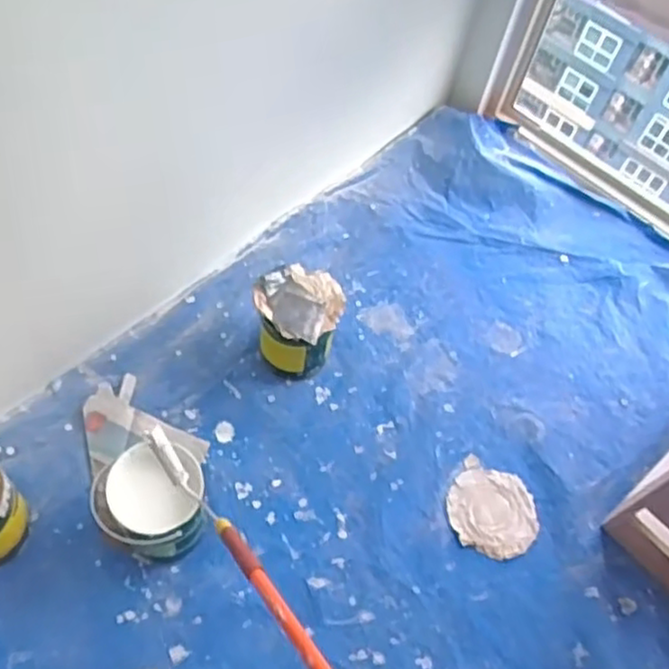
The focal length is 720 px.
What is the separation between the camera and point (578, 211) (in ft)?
6.317

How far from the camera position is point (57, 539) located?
1369 millimetres

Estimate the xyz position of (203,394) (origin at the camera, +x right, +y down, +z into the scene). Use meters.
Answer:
(-0.289, 0.132, 1.575)

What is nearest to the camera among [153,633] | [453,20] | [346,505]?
[153,633]

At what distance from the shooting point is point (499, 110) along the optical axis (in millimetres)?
2054

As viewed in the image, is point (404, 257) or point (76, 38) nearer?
point (76, 38)

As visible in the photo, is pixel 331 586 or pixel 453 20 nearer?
pixel 331 586

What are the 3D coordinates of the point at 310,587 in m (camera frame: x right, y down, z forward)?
(-0.047, 0.484, 1.390)

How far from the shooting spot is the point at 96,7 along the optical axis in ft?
5.325

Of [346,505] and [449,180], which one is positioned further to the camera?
[449,180]

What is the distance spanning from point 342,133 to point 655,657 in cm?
137.6

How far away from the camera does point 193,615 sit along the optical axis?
4.381 feet

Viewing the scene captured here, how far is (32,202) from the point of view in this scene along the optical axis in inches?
61.97

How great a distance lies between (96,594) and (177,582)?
0.149 meters

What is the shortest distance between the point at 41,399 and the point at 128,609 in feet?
1.583

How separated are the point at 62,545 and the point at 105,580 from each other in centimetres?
11.0

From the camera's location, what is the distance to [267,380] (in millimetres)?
1613

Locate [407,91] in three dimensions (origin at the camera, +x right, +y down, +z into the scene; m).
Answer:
(0.198, -0.659, 1.953)

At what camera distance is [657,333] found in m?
1.768

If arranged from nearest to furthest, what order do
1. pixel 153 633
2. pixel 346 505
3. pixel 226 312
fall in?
pixel 153 633 → pixel 346 505 → pixel 226 312

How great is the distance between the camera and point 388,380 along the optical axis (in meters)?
1.625

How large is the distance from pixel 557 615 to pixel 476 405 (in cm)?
45.4

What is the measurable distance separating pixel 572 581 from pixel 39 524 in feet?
3.430
